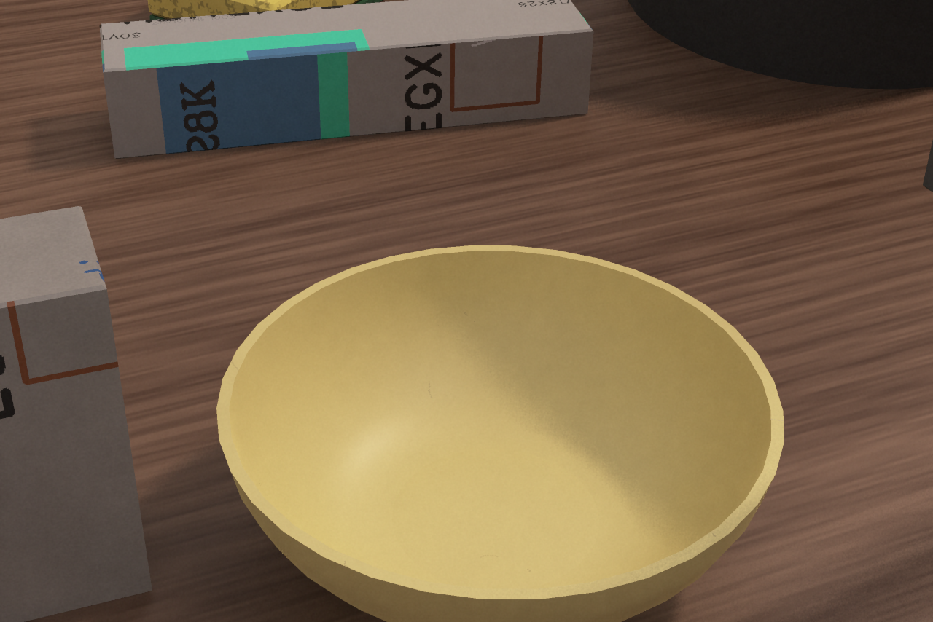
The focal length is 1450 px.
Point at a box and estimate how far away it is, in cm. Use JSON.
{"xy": [340, 72], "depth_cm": 54.4}
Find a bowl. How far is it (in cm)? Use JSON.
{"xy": [499, 435], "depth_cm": 40.7}
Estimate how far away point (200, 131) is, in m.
0.544
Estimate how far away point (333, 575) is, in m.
0.314
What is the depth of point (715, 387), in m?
0.384
